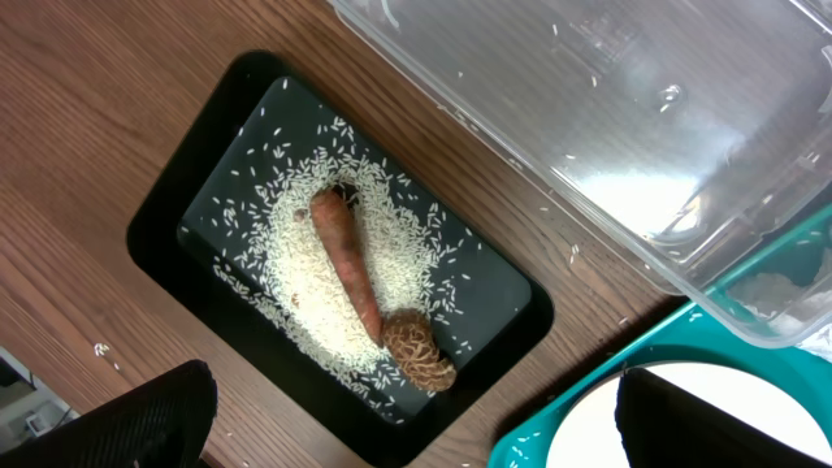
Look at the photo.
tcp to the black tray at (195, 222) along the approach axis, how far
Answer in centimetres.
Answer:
About 23.9 centimetres along the axis.
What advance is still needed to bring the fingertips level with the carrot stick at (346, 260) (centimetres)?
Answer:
19.3 centimetres from the fingertips.
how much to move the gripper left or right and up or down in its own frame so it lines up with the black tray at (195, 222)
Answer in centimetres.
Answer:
The sideways and vertical offset from the gripper's axis to the black tray at (195, 222) is 17.9 centimetres to the left and 6.8 centimetres down.
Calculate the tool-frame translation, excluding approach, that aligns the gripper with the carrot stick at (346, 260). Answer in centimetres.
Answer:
Shift 5.0 centimetres to the left and 7.7 centimetres down.
